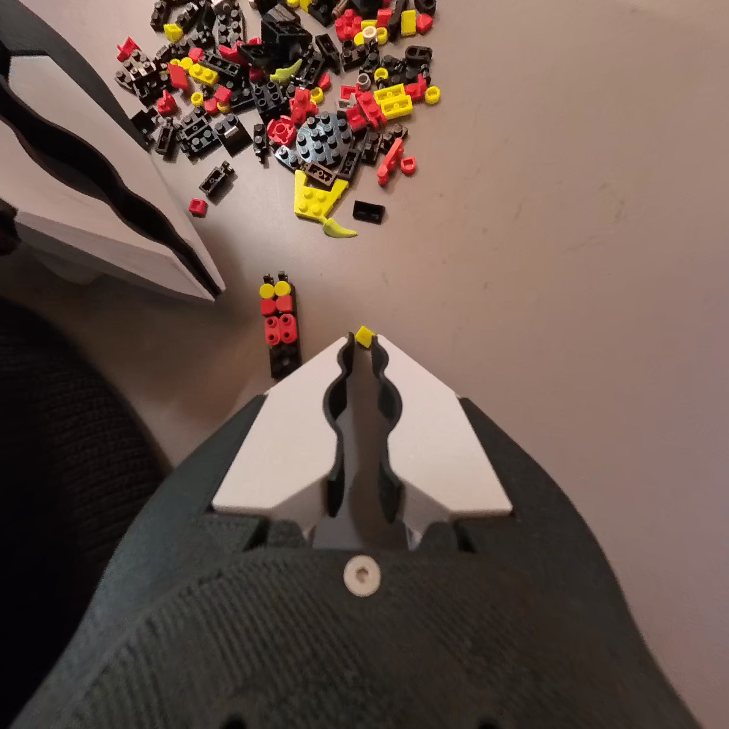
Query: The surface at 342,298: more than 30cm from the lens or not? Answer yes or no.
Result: No.
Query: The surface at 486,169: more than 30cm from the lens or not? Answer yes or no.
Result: No.
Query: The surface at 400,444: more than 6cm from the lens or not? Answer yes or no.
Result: Yes.
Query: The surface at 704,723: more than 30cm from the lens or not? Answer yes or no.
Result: No.
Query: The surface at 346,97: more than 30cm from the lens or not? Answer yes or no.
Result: No.
